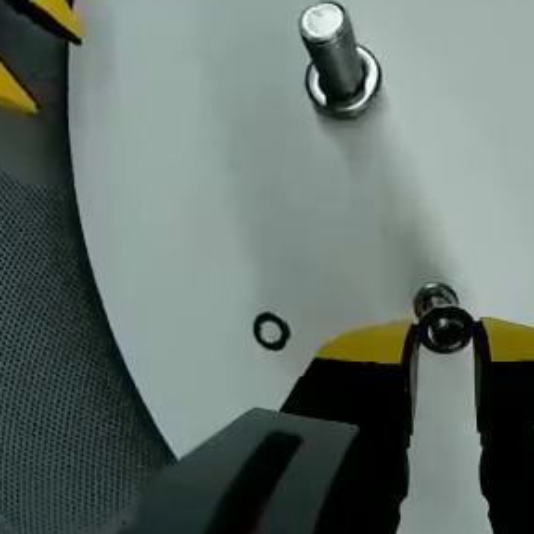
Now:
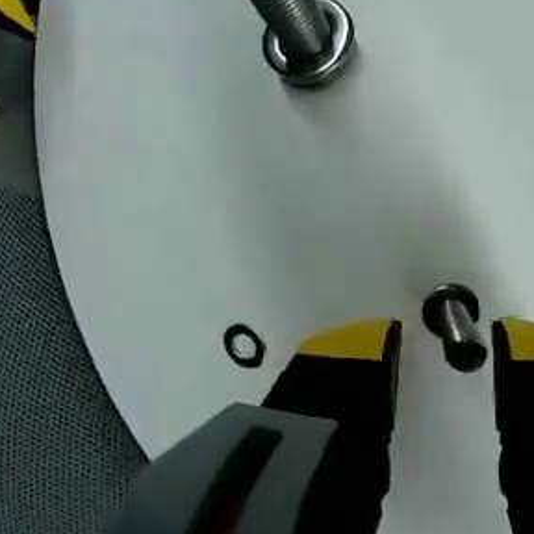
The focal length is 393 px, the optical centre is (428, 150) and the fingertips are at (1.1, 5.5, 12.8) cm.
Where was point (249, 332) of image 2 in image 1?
[276, 319]
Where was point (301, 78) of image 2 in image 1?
[334, 111]
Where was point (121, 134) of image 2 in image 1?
[157, 139]
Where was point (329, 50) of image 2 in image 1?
[361, 92]
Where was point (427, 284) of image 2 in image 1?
[419, 284]
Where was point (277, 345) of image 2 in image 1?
[298, 331]
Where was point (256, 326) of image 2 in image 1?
[282, 315]
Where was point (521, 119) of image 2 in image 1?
[512, 156]
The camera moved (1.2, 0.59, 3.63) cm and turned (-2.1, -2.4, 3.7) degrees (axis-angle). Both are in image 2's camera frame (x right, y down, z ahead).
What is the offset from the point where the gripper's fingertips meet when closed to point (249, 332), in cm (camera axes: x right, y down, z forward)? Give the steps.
In image 1: (276, 319)
Lens distortion: too large to triangulate
Depth by eye ~ 13.6 cm
Right of the camera ~ -7.3 cm
Down from the camera ~ 7.5 cm
From the fingertips = (right, down, depth) - fingertips = (-7.3, 7.5, 13.6) - (1.1, 5.5, 12.8) = (-8.4, 2.0, 0.8) cm
Is that point where the fingertips would close? no
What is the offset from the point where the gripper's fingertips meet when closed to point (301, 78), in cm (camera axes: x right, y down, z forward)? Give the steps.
In image 1: (334, 111)
Lens distortion: too large to triangulate
Depth by eye ~ 14.6 cm
Right of the camera ~ -5.0 cm
Down from the camera ~ -2.8 cm
From the fingertips = (right, down, depth) - fingertips = (-5.0, -2.8, 14.6) - (1.1, 5.5, 12.8) = (-6.1, -8.3, 1.8) cm
Is that point where the fingertips would close? no
